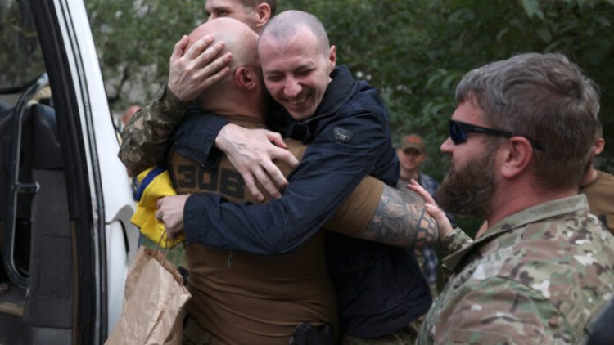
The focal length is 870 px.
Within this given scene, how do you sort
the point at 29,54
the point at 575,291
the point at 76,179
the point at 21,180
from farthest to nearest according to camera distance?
the point at 29,54, the point at 21,180, the point at 76,179, the point at 575,291

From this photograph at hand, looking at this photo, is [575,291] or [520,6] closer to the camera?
[575,291]

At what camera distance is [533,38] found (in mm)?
5238

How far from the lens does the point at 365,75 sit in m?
7.12

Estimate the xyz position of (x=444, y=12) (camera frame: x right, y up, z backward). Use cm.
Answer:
(94, 110, -599)

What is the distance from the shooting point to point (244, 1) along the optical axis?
9.59ft

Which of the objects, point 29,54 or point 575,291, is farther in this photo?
point 29,54

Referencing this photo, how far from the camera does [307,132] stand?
2.33 m

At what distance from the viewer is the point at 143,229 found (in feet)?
8.30

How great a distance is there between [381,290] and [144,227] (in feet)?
2.33

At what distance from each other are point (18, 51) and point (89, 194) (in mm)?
1670

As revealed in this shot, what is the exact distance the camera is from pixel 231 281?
2.41 metres

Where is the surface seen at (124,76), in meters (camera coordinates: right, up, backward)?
(-2.80, 1.47, -13.31)

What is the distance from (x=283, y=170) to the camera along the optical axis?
229 cm

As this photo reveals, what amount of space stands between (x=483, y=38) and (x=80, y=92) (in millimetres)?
3110

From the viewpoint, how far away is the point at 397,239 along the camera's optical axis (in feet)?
7.54

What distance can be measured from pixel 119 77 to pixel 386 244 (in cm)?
1163

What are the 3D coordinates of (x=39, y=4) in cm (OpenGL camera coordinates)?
(-95, 60, -308)

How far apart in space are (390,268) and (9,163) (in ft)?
6.49

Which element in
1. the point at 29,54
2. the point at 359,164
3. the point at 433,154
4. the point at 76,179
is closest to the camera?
the point at 359,164

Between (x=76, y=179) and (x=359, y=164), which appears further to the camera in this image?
(x=76, y=179)

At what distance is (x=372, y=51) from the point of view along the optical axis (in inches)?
275

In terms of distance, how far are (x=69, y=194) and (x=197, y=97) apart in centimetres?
87
